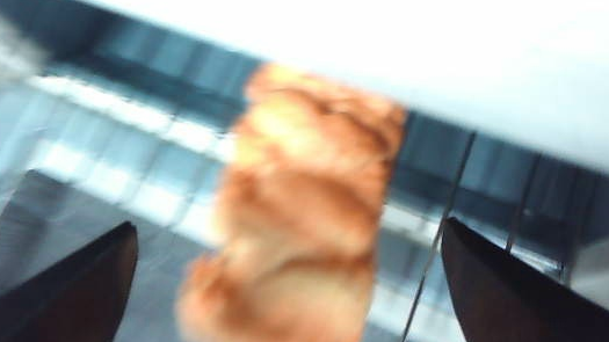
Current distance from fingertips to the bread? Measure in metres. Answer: 0.025 metres
